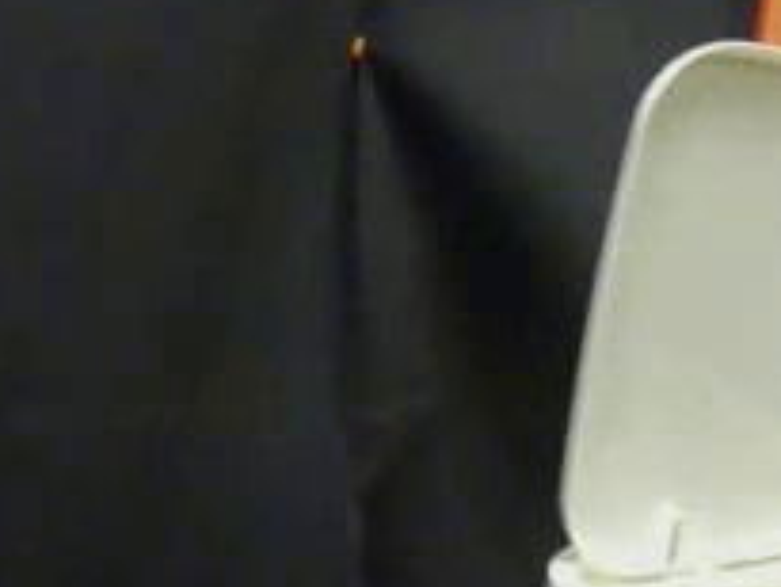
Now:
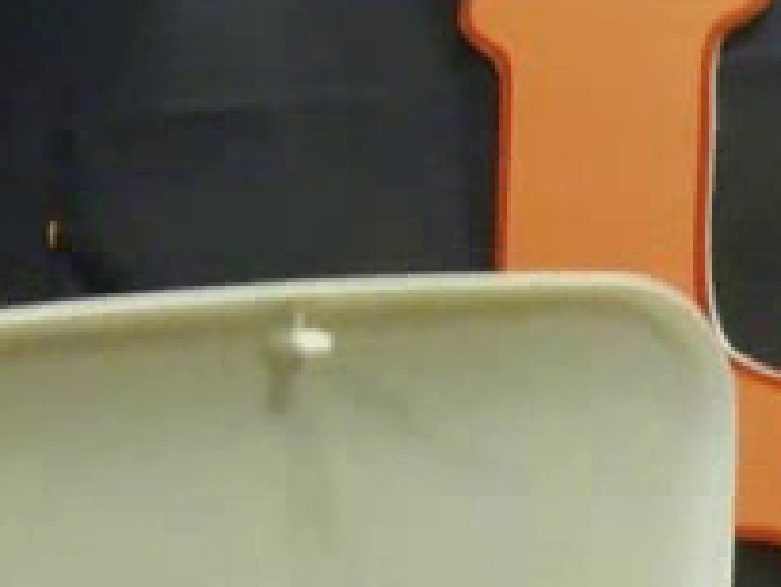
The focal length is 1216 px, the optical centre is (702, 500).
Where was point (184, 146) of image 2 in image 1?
[492, 0]
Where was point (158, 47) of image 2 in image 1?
out of view
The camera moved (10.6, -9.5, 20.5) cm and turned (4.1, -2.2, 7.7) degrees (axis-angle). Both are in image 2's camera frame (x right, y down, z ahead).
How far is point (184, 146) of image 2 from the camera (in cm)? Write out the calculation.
In image 1: (492, 0)
Lens distortion: too large to triangulate
Estimated depth ~ 55.0 cm
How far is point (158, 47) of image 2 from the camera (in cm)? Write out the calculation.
In image 1: out of view, so can't triangulate
Estimated depth ~ 54.5 cm
